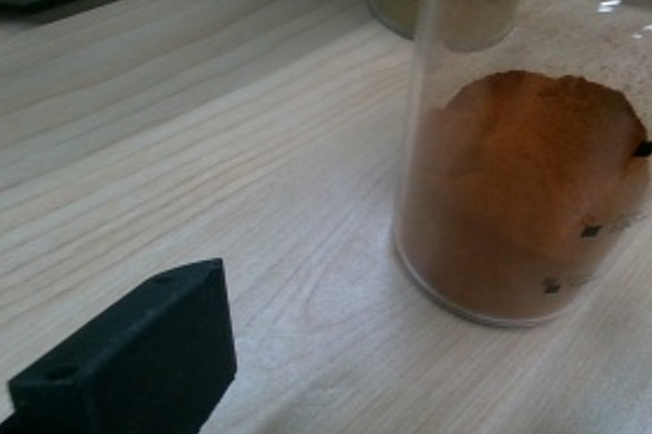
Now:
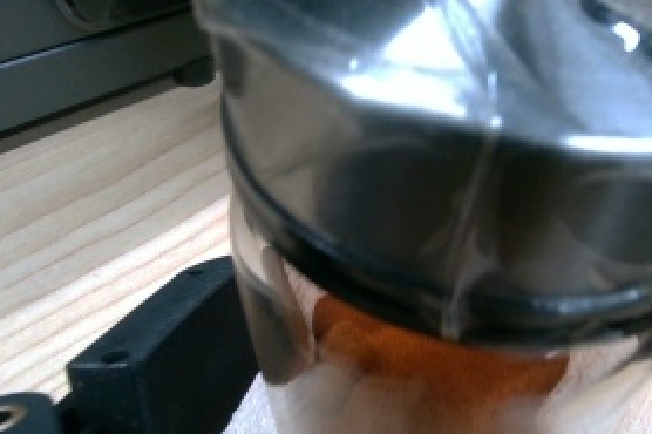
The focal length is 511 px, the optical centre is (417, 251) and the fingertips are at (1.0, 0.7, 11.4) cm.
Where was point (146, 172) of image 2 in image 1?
[241, 26]
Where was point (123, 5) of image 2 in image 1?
out of view
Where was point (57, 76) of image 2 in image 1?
out of view
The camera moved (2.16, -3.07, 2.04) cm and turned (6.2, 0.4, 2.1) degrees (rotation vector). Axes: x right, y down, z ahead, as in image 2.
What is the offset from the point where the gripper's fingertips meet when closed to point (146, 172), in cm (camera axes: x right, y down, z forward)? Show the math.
In image 1: (241, 26)
Lens distortion: small
Without the rotation = (241, 26) rotated by (-6.2, -0.4, -2.1) degrees = (237, 95)
Parallax in x = 237 - 146 = 91 px
Pixels from centre = 237 - 417 = -180 px
Depth = (focal length * move right - pixels from centre * move ahead) / parallax = (511 * 2.16 - (-180) * 2.04) / 91 = (1103.76 - (-367.2)) / 91 = 1470.96 / 91 = 16.2 cm
Right of the camera = (x - centre x) * depth / focal length = (146 - 417) * 16.2 / 511 = -8.6 cm
Down from the camera = (y - centre y) * depth / focal length = (172 - 251) * 16.2 / 511 = -2.5 cm
From the fingertips = (right, down, depth) - fingertips = (-8.6, -2.5, 16.2) - (1.0, 0.7, 11.4) = (-9.6, -3.2, 4.8) cm
If I closed now, would that point be between the fingertips? no
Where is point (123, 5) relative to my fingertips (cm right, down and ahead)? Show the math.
In image 1: out of view, so can't triangulate
Depth ~ 17.2 cm
Right of the camera ~ -10.0 cm
Down from the camera ~ -8.4 cm
From the fingertips = (right, down, depth) - fingertips = (-10.0, -8.4, 17.2) - (1.0, 0.7, 11.4) = (-11.0, -9.1, 5.8) cm
If I closed now, would that point be between the fingertips? no
